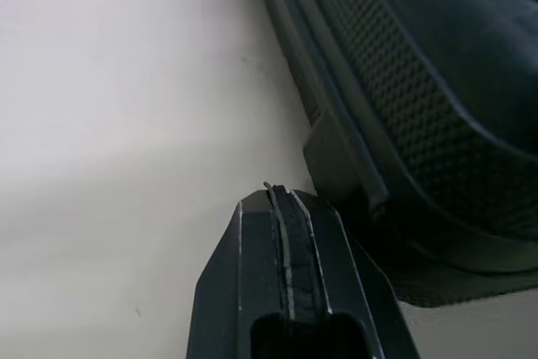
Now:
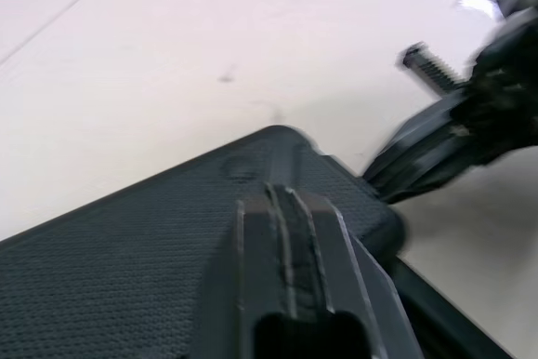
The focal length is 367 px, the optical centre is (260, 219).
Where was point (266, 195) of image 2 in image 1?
on the gripper
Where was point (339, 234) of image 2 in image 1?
on the gripper
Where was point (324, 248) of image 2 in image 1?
on the gripper
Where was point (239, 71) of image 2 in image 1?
out of view
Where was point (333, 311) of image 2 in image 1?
on the gripper
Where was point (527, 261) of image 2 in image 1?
out of view
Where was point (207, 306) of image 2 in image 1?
on the gripper
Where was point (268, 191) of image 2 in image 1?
on the gripper
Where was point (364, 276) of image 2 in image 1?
on the gripper
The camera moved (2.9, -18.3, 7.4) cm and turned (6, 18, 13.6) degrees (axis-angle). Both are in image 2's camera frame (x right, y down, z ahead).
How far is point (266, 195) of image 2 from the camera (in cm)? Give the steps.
In image 1: it moves with the camera, so can't triangulate
Depth by eye ≈ 8.1 cm
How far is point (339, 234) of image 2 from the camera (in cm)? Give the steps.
In image 1: it moves with the camera, so can't triangulate
Depth by eye ≈ 6.9 cm
